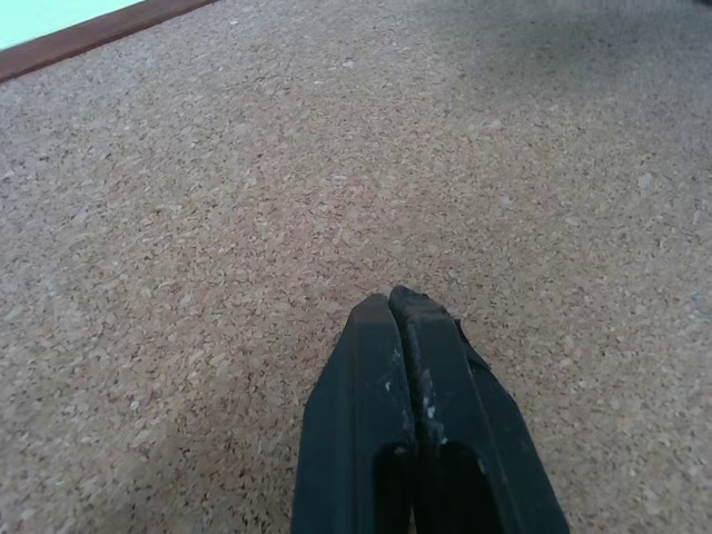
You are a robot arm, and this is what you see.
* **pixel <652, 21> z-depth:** 7.6 inches
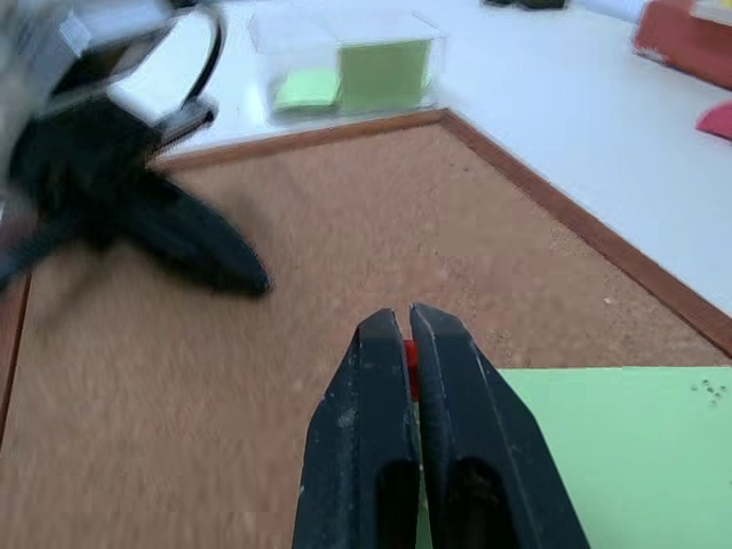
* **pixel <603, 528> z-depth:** 3.6 inches
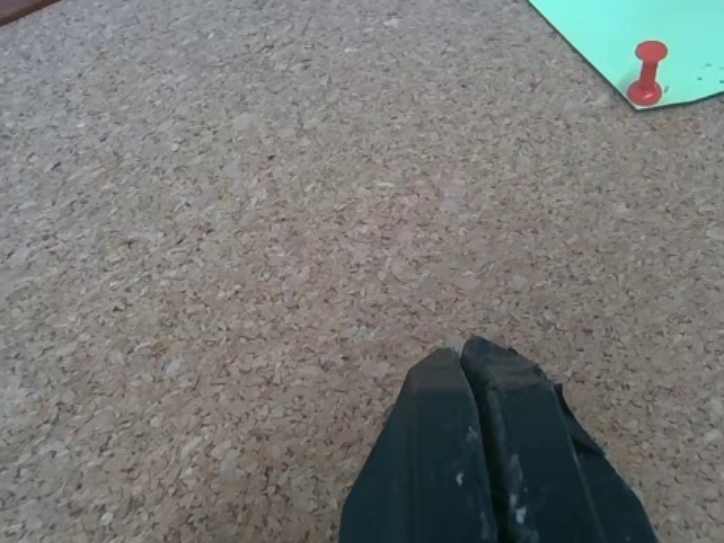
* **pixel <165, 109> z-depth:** 6.1 inches
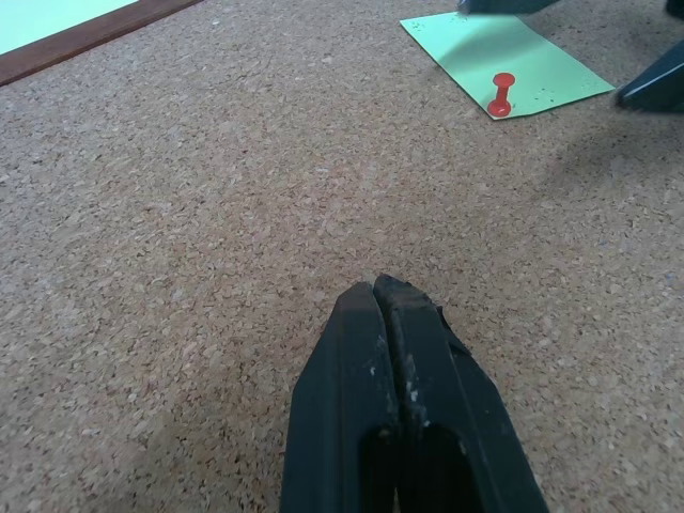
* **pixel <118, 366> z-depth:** 3.8 inches
